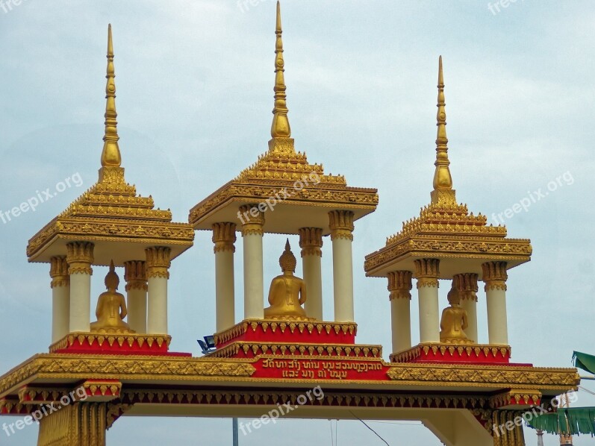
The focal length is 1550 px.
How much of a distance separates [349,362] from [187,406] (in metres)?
3.69

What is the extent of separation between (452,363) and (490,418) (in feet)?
5.61

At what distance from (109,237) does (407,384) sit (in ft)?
24.2

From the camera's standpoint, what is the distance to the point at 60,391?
3241cm

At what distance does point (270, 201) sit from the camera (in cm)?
3425

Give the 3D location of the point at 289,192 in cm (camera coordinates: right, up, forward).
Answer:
(-18, 69, 3441)

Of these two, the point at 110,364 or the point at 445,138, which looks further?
the point at 445,138

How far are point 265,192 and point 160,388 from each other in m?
4.89

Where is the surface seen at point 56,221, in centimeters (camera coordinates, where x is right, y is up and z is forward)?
(-516, 4, 3306)

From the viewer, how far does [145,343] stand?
3328 centimetres

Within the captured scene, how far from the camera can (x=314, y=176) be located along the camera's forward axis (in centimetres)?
3491

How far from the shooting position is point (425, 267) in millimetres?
36656

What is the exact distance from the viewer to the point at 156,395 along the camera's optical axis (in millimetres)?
33438

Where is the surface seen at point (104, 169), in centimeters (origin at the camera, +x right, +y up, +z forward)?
(-437, 121, 3513)

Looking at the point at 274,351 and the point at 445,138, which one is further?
the point at 445,138

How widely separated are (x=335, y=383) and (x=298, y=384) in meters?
0.80

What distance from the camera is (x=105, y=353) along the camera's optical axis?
32470 mm

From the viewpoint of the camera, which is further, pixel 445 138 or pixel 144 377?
pixel 445 138

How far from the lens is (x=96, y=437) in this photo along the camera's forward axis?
32314 mm

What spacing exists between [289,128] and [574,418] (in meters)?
12.3

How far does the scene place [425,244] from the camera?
120 feet
